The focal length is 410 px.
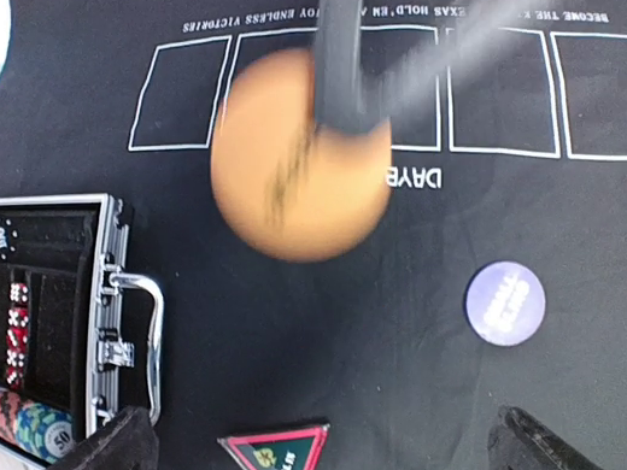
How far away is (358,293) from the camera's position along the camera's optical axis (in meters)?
0.23

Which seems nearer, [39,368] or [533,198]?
[533,198]

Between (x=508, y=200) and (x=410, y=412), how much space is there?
13.4cm

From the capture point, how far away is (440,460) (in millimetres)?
202

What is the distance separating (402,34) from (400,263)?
158 millimetres

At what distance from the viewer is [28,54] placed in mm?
351

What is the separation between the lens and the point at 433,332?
218mm

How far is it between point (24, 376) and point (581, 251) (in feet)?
1.31

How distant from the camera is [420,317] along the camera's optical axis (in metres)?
0.22

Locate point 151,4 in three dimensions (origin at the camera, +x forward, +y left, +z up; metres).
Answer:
(0.318, 0.151, 0.212)

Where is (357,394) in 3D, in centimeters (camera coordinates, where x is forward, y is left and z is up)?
(22.1, -2.5, -9.1)

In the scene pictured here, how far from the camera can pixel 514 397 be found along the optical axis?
0.20 metres

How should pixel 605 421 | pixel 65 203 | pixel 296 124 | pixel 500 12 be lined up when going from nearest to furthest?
pixel 500 12, pixel 296 124, pixel 605 421, pixel 65 203

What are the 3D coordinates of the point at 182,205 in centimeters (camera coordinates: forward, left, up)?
(26.8, 8.8, 2.0)

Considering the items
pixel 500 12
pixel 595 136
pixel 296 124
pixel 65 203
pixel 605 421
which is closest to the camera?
pixel 500 12

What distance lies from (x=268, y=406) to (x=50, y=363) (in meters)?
0.18

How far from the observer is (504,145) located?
22.9 cm

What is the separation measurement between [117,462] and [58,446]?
225 mm

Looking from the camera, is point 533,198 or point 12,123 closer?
point 533,198

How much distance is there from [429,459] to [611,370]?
119 mm

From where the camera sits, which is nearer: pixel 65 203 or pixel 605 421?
pixel 605 421

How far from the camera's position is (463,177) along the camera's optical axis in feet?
0.76

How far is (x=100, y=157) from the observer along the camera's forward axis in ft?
0.96
